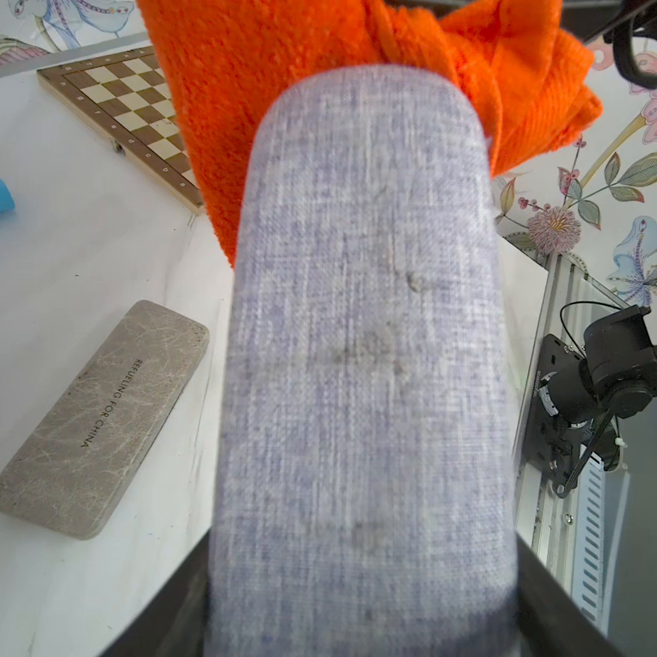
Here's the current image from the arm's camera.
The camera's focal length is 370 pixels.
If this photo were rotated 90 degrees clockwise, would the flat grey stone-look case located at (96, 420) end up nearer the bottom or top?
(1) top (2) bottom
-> (1)
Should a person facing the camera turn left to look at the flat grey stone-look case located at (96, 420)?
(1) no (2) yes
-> (1)
